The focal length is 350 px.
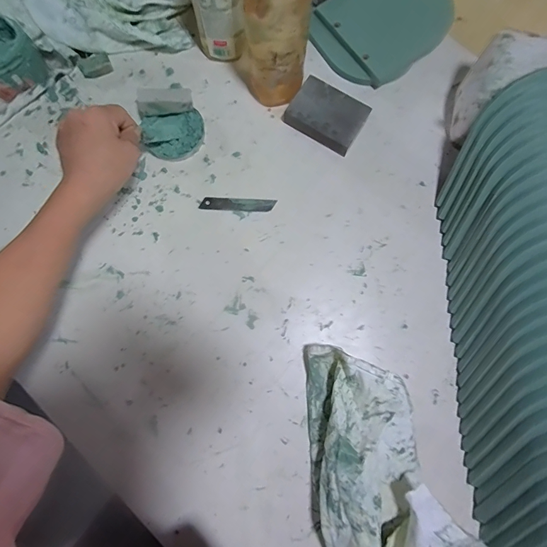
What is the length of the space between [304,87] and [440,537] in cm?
54.4

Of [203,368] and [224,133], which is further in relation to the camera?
[224,133]

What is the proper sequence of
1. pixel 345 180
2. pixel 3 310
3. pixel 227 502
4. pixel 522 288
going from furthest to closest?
pixel 345 180
pixel 227 502
pixel 522 288
pixel 3 310

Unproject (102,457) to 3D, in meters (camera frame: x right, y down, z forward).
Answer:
(-0.199, 0.214, 0.408)

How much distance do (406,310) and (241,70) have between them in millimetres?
421

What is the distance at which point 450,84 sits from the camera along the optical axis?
510mm

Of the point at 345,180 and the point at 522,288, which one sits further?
the point at 345,180

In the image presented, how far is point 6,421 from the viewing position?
27.1cm

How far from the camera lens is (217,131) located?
0.496m

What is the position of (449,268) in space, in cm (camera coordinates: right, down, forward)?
(22.7, -0.6, 45.5)

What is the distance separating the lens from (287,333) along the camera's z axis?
0.441 metres

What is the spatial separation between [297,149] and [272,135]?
4.1cm

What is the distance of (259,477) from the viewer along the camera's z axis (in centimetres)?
41.1

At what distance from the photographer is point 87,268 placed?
17.90 inches

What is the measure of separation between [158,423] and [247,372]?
121 mm

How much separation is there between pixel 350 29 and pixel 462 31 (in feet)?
0.652

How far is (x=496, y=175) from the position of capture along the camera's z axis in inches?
15.46

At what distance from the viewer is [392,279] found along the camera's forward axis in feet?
1.497

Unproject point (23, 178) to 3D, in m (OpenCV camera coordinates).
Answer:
(-0.337, -0.129, 0.475)

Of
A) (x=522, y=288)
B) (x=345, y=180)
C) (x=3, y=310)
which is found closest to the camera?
(x=3, y=310)

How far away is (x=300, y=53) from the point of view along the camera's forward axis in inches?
16.61

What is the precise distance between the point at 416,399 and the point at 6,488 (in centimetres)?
40.4

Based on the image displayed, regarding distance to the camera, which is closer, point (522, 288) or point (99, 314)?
point (522, 288)
